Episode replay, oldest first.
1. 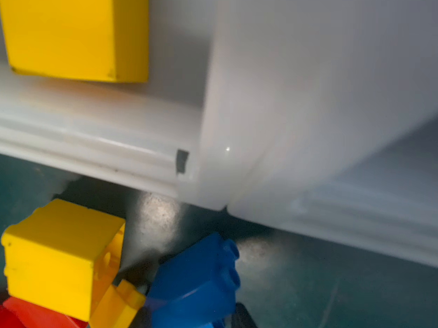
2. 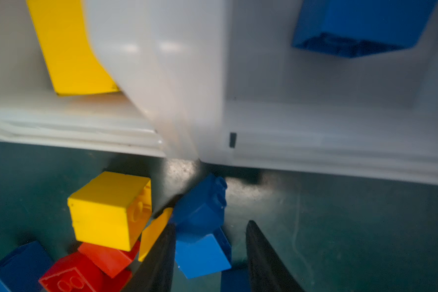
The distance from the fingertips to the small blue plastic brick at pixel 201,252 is 1.5 inches.
